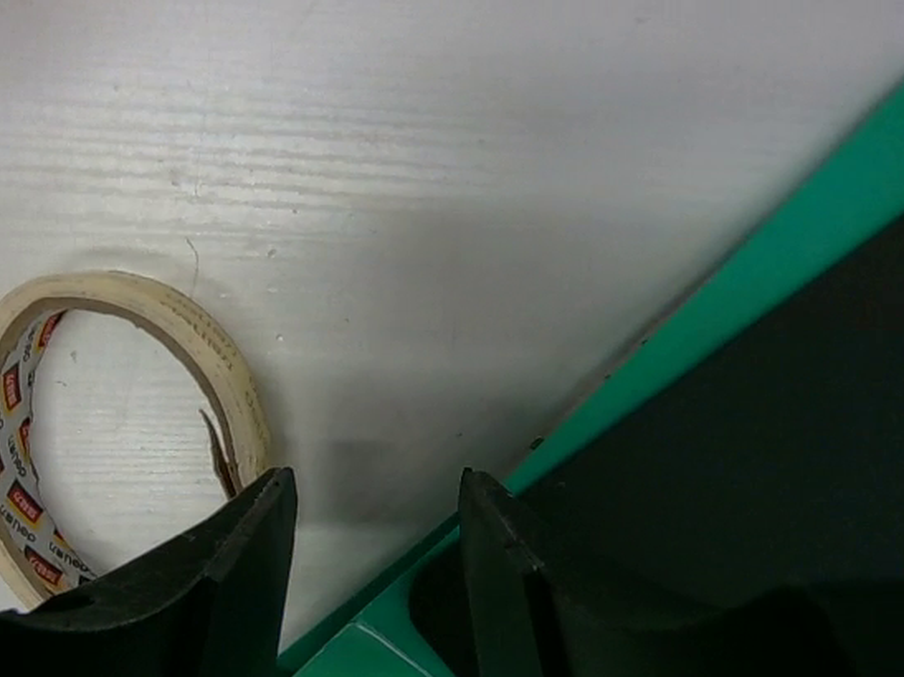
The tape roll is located 96 millimetres from the end effector's fingertips.
